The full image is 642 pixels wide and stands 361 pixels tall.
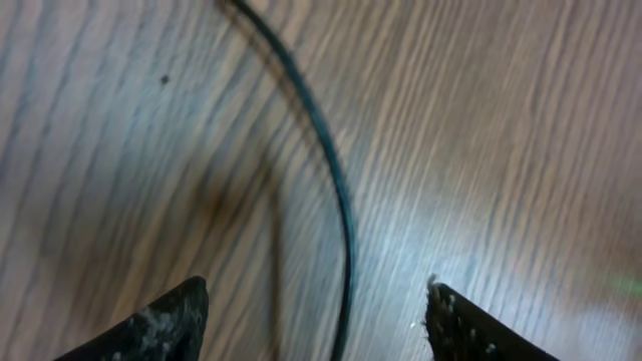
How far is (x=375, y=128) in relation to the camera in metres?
0.16

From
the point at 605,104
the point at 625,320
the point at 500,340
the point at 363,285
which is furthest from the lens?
the point at 625,320

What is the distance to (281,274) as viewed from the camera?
0.507 feet

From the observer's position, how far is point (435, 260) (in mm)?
179

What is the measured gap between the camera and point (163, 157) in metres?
0.14

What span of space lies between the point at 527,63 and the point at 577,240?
0.387 ft

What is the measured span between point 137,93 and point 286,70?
6.3 centimetres

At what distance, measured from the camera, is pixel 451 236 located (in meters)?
0.18

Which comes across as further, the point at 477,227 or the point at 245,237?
the point at 477,227

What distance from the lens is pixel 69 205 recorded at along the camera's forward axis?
12.8cm

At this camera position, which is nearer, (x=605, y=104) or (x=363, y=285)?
(x=363, y=285)

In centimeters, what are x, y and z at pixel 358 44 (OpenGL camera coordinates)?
(1.8, 6.6, -15.6)

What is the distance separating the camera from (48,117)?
0.406 feet

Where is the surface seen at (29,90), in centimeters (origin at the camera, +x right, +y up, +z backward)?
(-11.0, 3.4, -12.2)

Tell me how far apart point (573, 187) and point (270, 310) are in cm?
19.9

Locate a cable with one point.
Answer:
[336, 170]

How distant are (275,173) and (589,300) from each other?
0.743 feet

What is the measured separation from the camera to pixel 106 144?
13.0 centimetres
